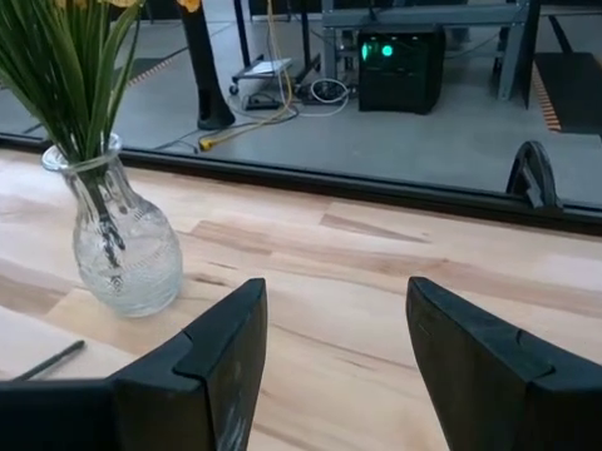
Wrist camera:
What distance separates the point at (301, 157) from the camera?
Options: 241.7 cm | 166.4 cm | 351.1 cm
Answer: 241.7 cm
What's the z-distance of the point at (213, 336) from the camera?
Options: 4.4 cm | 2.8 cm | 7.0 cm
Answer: 7.0 cm
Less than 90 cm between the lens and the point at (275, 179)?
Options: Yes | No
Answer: Yes
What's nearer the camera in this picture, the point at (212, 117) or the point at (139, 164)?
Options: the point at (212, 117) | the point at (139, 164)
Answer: the point at (139, 164)
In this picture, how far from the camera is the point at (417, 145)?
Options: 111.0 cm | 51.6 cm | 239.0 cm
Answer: 239.0 cm
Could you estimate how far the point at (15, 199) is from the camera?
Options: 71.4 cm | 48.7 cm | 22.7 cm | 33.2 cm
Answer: 48.7 cm
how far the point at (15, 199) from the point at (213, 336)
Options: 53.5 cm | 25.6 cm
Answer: 53.5 cm
